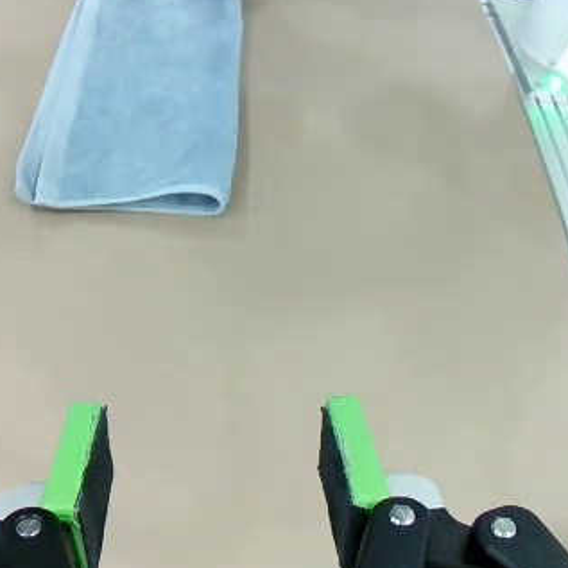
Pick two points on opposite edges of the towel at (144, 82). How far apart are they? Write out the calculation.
Physical size ≈ 18.2 cm
Edge pixels: (48, 77), (240, 87)
Size in pixels = √((240 - 48)² + (87 - 77)²) = 192 px
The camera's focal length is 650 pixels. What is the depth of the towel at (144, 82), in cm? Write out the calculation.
Depth = focal length · physical size / size in pixels = 650 · 18.2 / 192 = 61.6 cm
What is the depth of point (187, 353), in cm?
44.5
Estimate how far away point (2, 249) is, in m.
0.486
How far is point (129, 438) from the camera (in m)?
0.410
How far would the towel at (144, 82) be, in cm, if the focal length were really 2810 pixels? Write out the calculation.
Depth = focal length · physical size / size in pixels = 2810 · 18.2 / 192 = 266.4 cm
